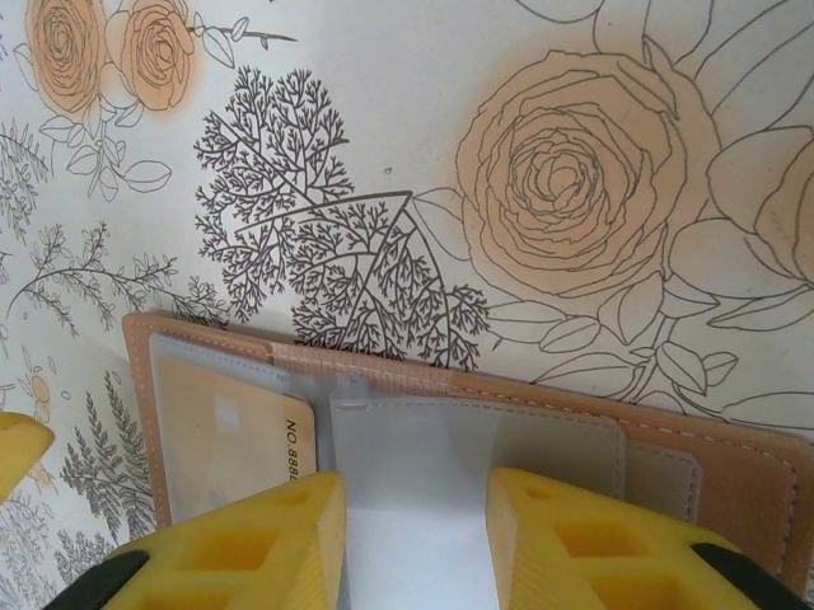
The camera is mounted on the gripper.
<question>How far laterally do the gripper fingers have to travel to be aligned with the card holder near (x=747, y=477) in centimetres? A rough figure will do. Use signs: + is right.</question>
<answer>+5</answer>
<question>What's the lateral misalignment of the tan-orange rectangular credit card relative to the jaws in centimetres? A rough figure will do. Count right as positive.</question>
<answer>-4</answer>
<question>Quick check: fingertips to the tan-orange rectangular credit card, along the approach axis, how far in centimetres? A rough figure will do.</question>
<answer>3</answer>
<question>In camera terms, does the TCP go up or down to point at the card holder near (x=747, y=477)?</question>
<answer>up</answer>
